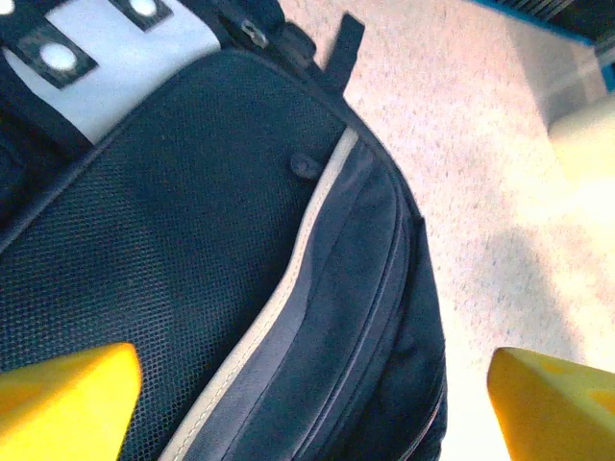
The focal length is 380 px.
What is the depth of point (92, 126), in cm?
17.9
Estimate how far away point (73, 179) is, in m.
0.159
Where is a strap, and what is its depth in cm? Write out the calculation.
Position in the image: (342, 58)
Edges: (332, 50), (357, 58)
Span in the image = sqrt((357 - 332)^2 + (58 - 50)^2) = 26 px
Actual span: about 2.6 cm
Distance = focal length * actual span / span in the image = 380 * 2.6 / 26 = 38.0 cm
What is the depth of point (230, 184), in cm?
19.4
